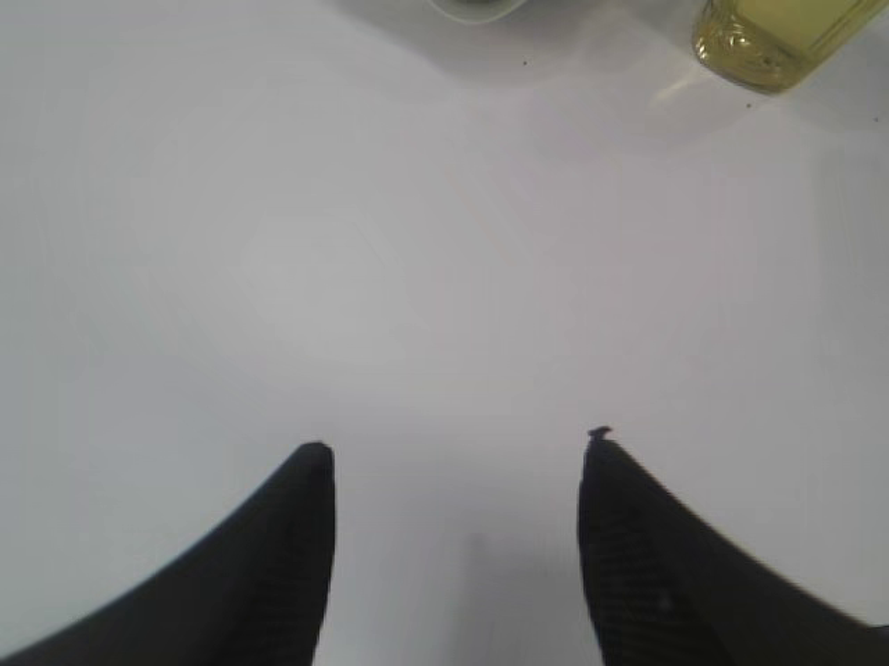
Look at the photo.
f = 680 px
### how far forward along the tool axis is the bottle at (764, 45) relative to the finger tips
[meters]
~0.252 meters

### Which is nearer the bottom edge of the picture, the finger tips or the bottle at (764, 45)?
the finger tips

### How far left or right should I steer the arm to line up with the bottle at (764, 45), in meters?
right 0.148 meters

